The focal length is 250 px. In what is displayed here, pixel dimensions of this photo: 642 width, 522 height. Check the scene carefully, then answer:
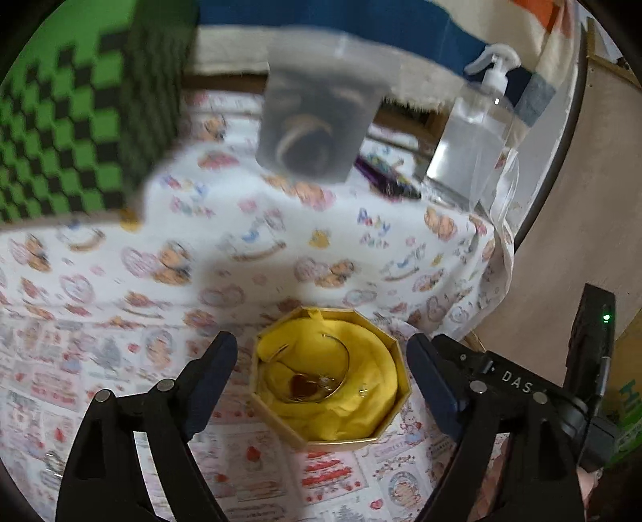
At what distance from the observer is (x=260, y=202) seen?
0.146 meters

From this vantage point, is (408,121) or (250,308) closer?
(250,308)

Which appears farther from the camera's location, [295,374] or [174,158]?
[295,374]

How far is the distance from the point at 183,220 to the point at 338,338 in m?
0.153

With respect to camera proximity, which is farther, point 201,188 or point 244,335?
point 244,335

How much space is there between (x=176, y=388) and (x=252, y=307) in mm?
139

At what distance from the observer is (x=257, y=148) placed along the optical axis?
167 millimetres

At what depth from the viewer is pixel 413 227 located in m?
0.191

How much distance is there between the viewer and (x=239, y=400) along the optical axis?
17.3 cm

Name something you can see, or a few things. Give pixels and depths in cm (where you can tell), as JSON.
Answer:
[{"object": "translucent jar", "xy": [317, 121], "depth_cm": 13.7}, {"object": "thin gold bangle", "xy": [345, 361]}, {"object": "heart-shaped pendant", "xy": [301, 388], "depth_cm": 17.8}, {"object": "octagonal gold box", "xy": [395, 396], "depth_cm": 17.3}, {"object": "clear pump bottle", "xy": [478, 137]}, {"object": "green checkered box", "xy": [80, 121]}]

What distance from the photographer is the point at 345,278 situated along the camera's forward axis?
218 mm

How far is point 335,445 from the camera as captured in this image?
13.4 centimetres

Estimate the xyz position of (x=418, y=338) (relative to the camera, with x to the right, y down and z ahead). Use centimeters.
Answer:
(4.3, 3.1, 9.9)

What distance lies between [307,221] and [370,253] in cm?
6.1

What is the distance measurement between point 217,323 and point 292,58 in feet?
0.714

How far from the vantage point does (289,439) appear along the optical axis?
0.141 metres

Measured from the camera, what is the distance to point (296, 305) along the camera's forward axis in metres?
0.222

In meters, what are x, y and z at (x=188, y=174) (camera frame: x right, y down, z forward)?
(-0.083, -0.059, 0.132)
